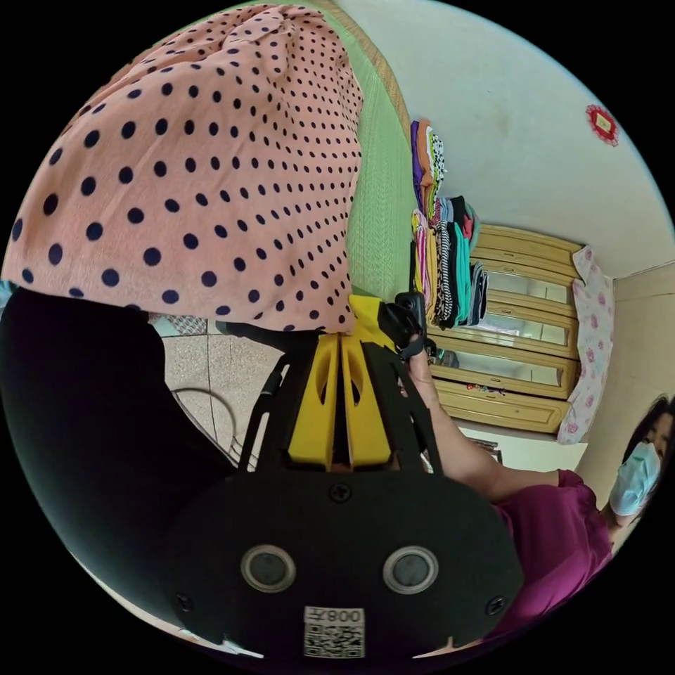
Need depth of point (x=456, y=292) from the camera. 729 mm or so.
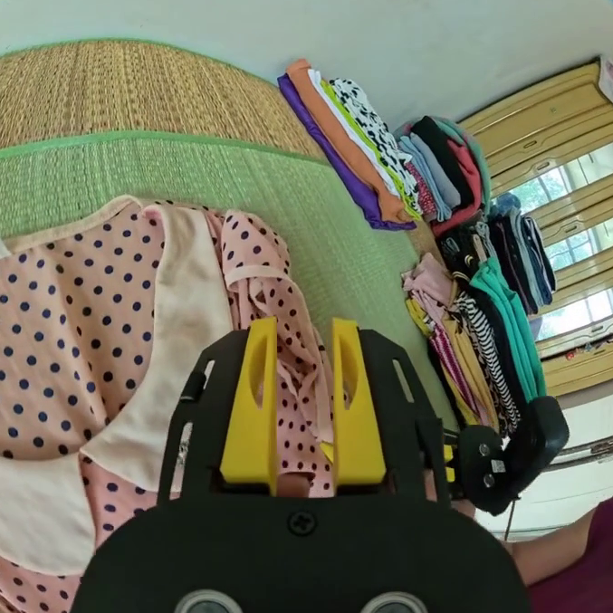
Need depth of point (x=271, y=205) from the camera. 392 mm or so.
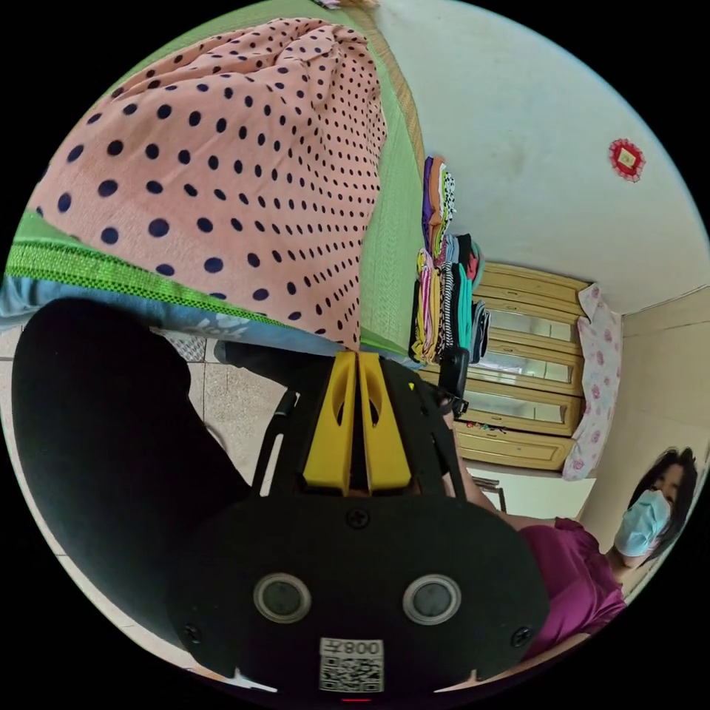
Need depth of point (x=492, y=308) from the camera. 1933 mm or so.
